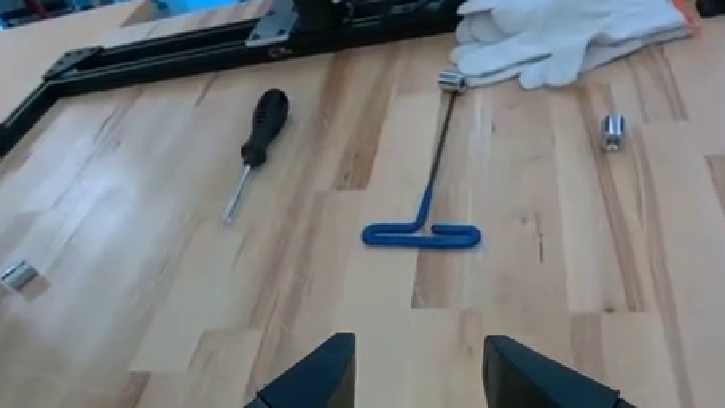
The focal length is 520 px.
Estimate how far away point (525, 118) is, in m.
0.40
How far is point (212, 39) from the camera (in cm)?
61.3
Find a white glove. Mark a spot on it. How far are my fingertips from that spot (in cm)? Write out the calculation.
Where the fingertips would meet: at (421, 359), depth ~ 11.0 cm
White glove: at (529, 31), depth ~ 44.1 cm
Ahead = object depth - fingertip depth = 44.1 - 11.0 = 33.1 cm
Right of the fingertips ~ 12.5 cm
Down from the fingertips ~ -22.4 cm
Straight-line distance = sqrt(ahead**2 + right**2 + down**2) = sqrt(33.1**2 + 12.5**2 + (-22.4)**2) = 41.9 cm
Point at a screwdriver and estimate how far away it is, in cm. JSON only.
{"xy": [274, 104], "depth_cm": 46.0}
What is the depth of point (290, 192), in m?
0.41
